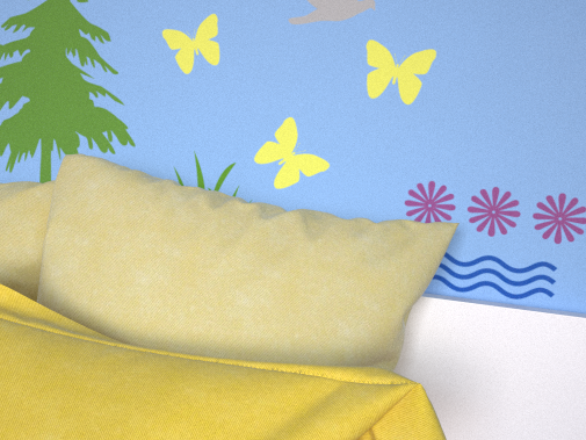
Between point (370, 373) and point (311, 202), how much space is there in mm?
612

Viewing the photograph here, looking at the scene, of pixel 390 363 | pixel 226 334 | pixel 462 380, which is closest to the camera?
pixel 226 334

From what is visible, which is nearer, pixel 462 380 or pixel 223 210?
pixel 223 210

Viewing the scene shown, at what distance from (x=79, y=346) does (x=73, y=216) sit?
35 centimetres

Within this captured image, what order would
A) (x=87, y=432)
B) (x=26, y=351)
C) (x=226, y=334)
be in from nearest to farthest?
(x=87, y=432)
(x=26, y=351)
(x=226, y=334)

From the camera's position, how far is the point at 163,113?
1.72 m

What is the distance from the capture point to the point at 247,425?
1025 mm

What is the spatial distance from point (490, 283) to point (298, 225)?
0.35 m

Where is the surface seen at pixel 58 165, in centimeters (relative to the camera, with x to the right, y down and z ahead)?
(-41, -10, 178)

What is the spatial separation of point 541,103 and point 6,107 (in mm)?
920

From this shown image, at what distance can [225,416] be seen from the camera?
1.03 metres

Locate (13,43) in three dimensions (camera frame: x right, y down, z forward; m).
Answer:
(-0.50, -0.31, 1.80)

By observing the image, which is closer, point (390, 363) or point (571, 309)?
point (390, 363)

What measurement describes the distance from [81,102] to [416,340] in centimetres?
71

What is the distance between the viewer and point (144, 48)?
68.2 inches

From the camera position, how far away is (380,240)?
4.68ft

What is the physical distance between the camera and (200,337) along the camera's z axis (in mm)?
1294

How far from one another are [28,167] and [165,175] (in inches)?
10.4

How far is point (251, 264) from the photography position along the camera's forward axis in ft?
4.44

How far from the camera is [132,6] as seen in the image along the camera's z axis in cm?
174

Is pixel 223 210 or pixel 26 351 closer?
pixel 26 351

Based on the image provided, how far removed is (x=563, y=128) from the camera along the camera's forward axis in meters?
1.54

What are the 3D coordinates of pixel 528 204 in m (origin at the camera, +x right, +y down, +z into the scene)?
(0.35, -0.02, 1.56)
